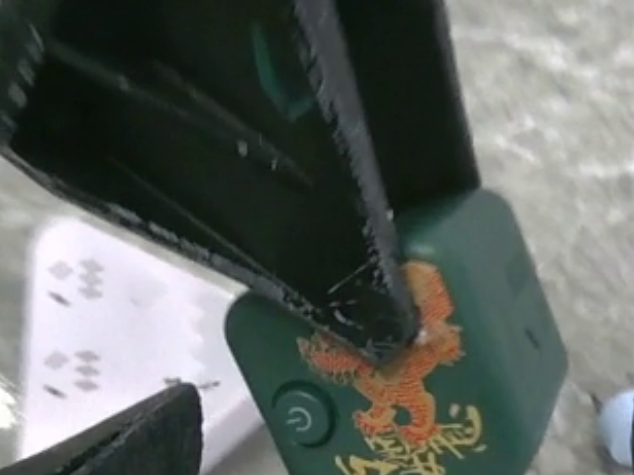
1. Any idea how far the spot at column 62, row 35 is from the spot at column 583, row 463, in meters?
0.298 meters.
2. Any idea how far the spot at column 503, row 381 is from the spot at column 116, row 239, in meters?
0.254 meters.
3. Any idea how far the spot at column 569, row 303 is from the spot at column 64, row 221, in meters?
0.239 meters.
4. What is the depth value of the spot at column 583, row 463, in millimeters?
351 millimeters.
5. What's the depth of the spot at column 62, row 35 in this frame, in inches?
5.5 inches.
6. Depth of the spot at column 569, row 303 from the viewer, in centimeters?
38.9 centimeters.
